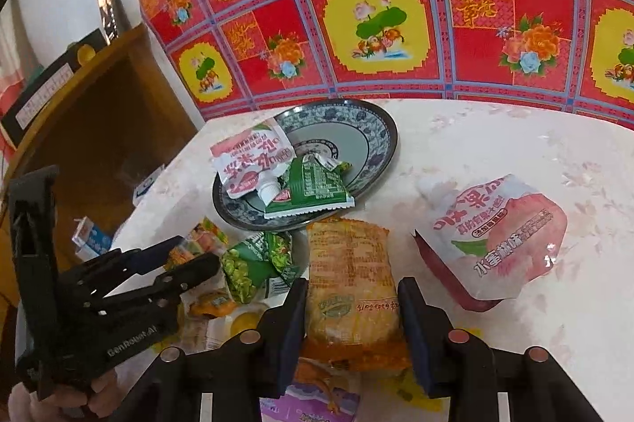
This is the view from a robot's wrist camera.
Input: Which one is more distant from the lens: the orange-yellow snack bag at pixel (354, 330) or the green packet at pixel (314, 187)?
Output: the green packet
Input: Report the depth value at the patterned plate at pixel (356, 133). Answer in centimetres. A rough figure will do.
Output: approximately 25 centimetres
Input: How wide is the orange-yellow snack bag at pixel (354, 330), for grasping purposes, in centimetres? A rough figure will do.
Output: approximately 4 centimetres
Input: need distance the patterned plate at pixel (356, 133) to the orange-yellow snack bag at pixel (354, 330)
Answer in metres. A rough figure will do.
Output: approximately 0.20 metres
